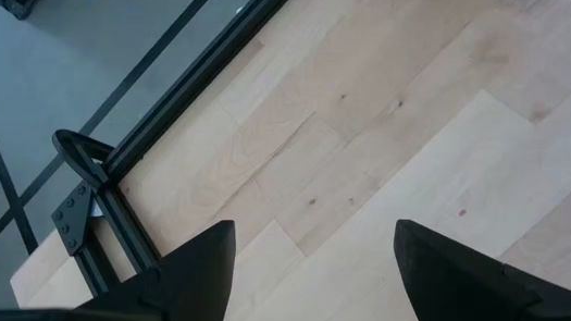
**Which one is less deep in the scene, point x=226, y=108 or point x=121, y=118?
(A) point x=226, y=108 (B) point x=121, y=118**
A

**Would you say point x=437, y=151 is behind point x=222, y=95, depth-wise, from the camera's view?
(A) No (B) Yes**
A

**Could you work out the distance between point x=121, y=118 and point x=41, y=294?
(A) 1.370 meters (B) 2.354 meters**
A

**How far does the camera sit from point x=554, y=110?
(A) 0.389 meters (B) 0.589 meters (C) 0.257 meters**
C

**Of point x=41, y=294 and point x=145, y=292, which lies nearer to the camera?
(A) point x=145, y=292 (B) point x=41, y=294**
A

